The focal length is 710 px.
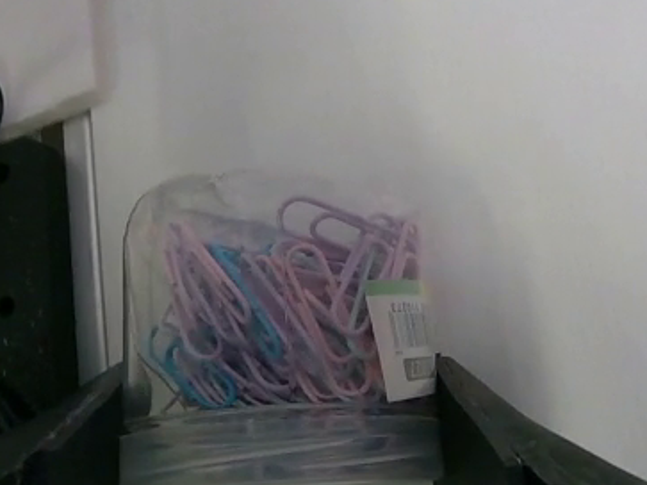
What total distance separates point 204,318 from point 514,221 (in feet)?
0.224

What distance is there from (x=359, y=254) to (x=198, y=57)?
0.284 ft

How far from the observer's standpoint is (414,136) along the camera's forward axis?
0.161m

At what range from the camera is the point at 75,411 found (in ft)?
0.361

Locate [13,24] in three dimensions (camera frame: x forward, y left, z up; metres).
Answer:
(0.214, 0.094, 0.066)

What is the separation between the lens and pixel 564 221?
14.4cm

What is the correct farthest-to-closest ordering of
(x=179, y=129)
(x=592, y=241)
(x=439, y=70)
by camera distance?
(x=179, y=129) > (x=439, y=70) > (x=592, y=241)

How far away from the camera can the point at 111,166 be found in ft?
0.628

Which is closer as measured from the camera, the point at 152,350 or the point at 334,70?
the point at 152,350

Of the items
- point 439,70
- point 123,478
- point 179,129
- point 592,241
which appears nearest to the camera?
point 123,478

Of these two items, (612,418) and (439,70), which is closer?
(612,418)

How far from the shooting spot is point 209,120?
0.183 m

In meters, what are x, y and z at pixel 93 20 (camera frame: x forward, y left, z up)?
(0.202, 0.065, 0.063)

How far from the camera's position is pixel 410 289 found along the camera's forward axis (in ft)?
0.431

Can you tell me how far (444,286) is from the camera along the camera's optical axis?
15.0 cm

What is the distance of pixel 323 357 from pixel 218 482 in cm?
2.7

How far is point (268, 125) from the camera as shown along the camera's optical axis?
0.176 m

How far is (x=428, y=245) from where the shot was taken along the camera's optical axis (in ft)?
0.504

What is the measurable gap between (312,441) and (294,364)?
0.013 meters

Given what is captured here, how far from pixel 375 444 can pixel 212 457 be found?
0.088 feet

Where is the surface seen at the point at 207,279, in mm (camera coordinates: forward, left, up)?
(123, 20, -6)

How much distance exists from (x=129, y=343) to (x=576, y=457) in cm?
7.8

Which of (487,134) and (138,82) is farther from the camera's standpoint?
(138,82)
